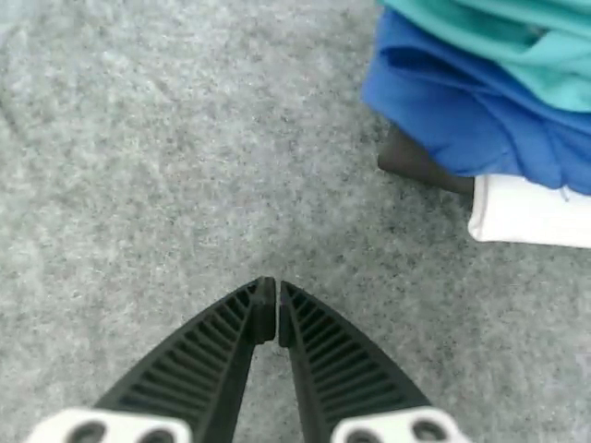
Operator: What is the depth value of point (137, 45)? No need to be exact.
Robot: 145 millimetres
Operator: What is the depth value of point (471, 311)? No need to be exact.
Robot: 139 millimetres
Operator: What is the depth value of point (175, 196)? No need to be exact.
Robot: 140 millimetres
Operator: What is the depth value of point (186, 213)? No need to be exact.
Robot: 139 millimetres
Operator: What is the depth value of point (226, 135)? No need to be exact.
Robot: 143 millimetres
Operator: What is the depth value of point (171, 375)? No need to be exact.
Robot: 88 millimetres
